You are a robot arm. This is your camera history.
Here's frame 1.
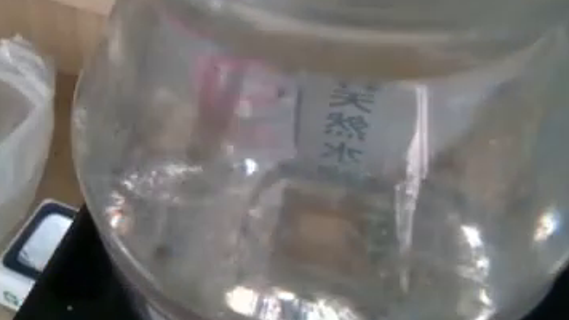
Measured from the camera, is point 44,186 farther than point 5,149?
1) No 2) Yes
2) Yes
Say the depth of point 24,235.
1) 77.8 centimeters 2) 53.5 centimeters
2) 53.5 centimeters
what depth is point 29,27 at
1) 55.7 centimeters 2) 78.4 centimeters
2) 78.4 centimeters
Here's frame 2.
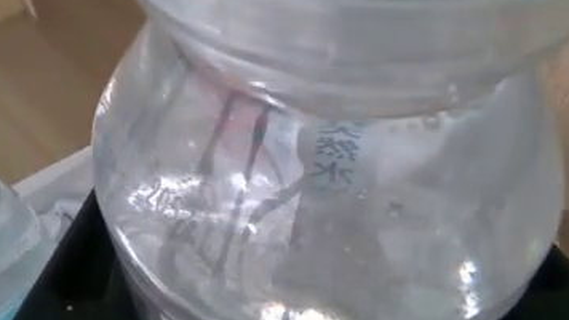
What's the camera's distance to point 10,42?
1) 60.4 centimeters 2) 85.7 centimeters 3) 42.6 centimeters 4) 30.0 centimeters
3) 42.6 centimeters
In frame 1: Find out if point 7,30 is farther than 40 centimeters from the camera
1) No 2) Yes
2) Yes
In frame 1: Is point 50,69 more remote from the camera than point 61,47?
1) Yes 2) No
2) No
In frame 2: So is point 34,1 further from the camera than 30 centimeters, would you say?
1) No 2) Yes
2) Yes
